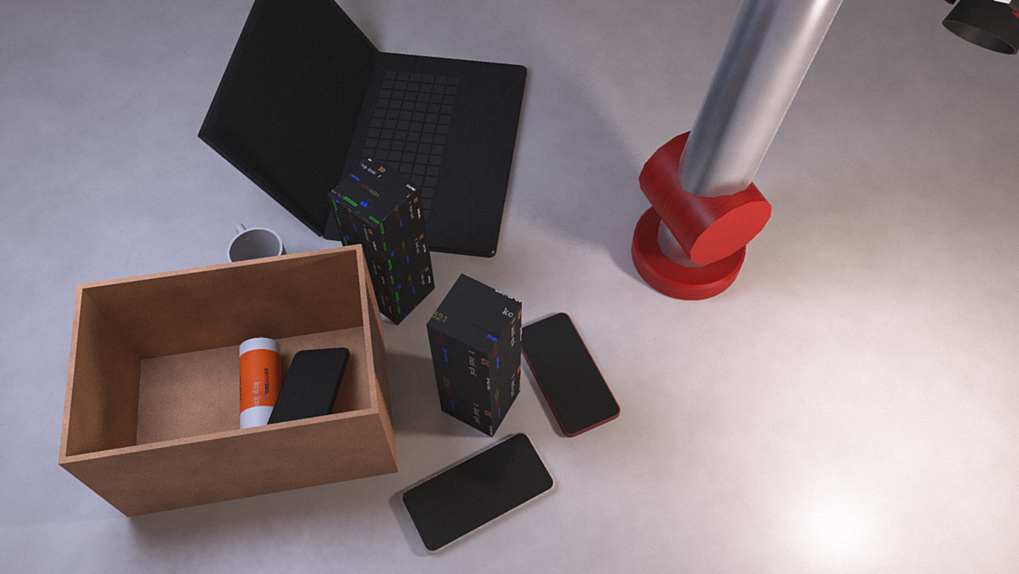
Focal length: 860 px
depth from camera for the phone at (568,375)
[cm] Round it. Answer: roughly 103 cm
the camera and pixel (346,0) less than 260 cm apart? Answer yes or no. Answer: yes
The phone at (568,375) and the laptop at (359,106): distance, in cm? Round it. Answer: roughly 51 cm
